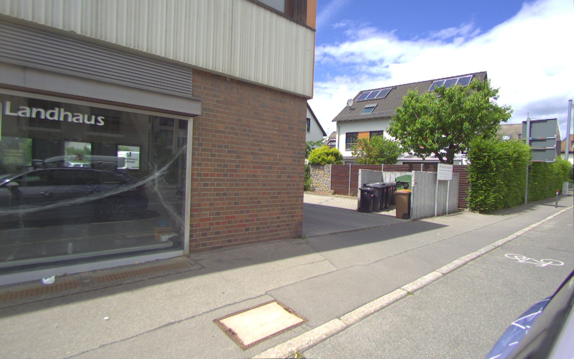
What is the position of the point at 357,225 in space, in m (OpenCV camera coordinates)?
(2.06, 1.32, 8.22)

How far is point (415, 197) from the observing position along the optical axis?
10.1 metres

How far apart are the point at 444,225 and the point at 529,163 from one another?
11.9m

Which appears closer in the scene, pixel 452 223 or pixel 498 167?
pixel 452 223

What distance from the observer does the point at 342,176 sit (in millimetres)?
17962

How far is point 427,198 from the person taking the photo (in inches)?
417

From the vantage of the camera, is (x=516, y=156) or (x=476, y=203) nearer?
(x=476, y=203)

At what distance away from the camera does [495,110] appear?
46.8 ft

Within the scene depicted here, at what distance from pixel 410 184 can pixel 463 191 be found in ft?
12.7

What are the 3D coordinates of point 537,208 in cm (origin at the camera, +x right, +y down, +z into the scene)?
(1232, 149, 1441)

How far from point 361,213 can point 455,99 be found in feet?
22.2

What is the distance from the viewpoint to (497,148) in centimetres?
1176

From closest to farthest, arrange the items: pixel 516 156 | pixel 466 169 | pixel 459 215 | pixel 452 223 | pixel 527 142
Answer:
pixel 452 223
pixel 459 215
pixel 466 169
pixel 516 156
pixel 527 142

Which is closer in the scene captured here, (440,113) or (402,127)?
(440,113)

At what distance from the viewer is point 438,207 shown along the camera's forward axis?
36.7 ft

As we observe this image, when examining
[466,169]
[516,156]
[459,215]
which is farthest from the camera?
[516,156]

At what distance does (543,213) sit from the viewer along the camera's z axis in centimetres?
1272

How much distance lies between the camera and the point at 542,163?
17923mm

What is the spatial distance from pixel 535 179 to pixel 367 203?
1256cm

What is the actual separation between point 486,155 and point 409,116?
157 inches

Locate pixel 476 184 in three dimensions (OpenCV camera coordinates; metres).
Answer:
(8.00, 0.34, 12.27)

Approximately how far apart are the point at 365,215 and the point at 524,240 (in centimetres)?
421

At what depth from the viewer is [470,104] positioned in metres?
12.4
